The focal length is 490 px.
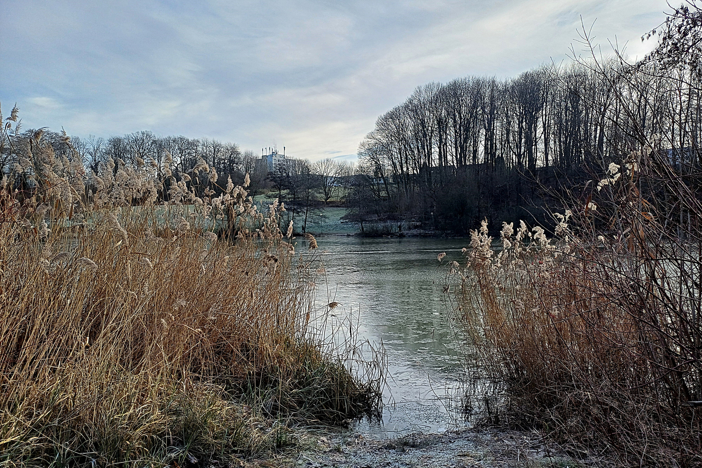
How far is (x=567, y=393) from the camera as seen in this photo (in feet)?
9.69

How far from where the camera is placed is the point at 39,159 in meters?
3.75

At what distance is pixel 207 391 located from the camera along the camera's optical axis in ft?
11.0

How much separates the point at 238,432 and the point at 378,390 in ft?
4.83

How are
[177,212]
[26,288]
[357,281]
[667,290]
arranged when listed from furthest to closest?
[357,281] > [177,212] > [26,288] > [667,290]

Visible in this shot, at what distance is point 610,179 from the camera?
2.89m

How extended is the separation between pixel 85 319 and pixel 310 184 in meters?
48.1

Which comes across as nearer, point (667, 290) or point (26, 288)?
point (667, 290)

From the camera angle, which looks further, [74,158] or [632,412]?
[74,158]

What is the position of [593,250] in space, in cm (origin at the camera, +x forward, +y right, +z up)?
(277, 137, -9)

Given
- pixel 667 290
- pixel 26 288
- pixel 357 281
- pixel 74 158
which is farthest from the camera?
pixel 357 281

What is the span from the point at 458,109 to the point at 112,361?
45.6m

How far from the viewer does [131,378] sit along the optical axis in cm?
285

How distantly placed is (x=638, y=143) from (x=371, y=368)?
3.18 meters

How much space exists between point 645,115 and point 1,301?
3553mm

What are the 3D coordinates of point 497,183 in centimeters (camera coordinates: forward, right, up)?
(3594, 1072, 367)

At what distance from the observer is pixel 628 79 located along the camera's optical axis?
232 cm

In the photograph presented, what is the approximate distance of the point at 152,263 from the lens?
12.5ft

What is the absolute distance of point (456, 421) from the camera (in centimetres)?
377

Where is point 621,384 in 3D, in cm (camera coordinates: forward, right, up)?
(283, 156, -87)

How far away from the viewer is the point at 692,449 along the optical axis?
216cm

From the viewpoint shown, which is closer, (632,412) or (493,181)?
(632,412)

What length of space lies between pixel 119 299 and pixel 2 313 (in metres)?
0.67
